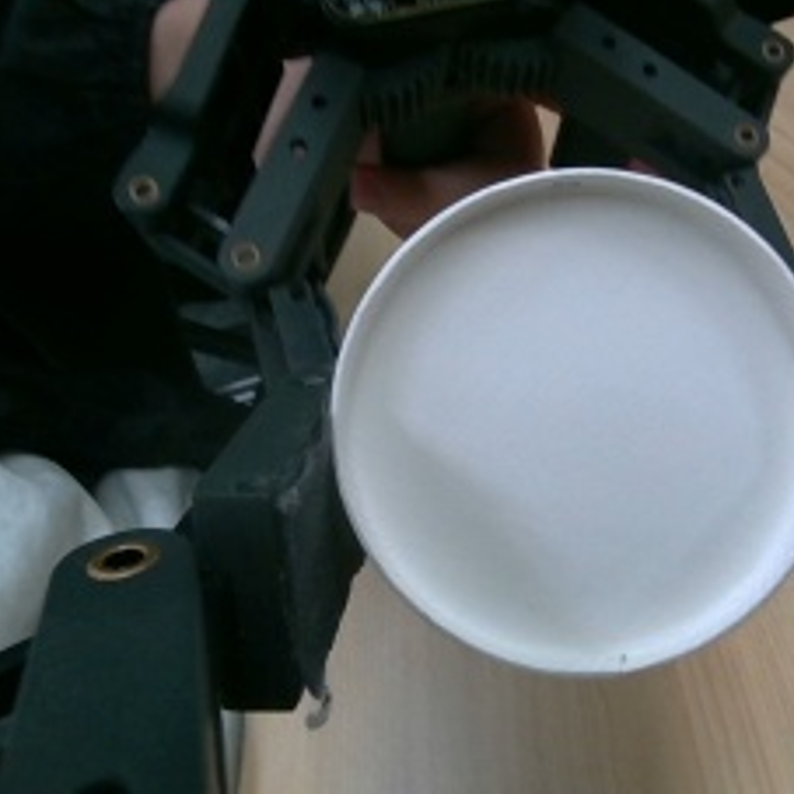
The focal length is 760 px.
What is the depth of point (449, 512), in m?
0.084
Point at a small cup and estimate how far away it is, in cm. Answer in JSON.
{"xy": [585, 400], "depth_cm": 8.5}
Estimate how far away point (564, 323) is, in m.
0.085
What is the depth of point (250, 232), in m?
0.137
